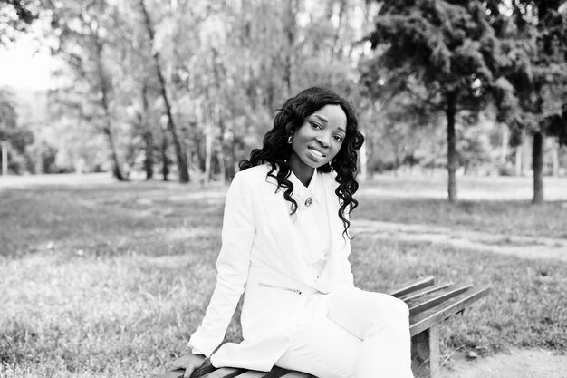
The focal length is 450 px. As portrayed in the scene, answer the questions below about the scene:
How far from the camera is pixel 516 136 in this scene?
11805mm

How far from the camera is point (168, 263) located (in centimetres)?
542

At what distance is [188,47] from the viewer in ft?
63.7

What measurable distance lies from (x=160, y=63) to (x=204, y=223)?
15.8 meters

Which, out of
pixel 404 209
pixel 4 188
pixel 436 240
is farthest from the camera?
pixel 4 188

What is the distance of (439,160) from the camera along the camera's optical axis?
159 ft

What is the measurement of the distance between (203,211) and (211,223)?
7.43 feet

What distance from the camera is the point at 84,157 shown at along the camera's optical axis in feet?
123

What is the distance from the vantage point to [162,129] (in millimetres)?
30578

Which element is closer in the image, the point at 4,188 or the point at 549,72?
the point at 549,72

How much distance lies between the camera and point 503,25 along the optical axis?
1012 cm

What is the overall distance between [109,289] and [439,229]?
602 centimetres

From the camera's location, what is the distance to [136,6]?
21641 mm

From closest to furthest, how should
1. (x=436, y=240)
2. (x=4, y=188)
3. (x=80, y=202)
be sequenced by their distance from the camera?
(x=436, y=240), (x=80, y=202), (x=4, y=188)

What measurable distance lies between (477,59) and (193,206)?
7.92 m

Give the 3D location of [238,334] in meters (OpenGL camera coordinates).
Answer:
(-0.33, -1.05, -3.31)

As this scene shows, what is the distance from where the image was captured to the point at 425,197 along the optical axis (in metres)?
14.7

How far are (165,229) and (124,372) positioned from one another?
5490 millimetres

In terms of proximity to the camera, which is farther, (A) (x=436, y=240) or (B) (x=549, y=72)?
(B) (x=549, y=72)

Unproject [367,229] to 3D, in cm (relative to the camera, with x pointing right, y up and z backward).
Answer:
(153, -74, -829)

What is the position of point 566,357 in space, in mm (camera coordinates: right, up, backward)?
(1890, -1125, -3035)

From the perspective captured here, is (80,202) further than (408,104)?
Yes

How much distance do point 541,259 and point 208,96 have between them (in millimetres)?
16785
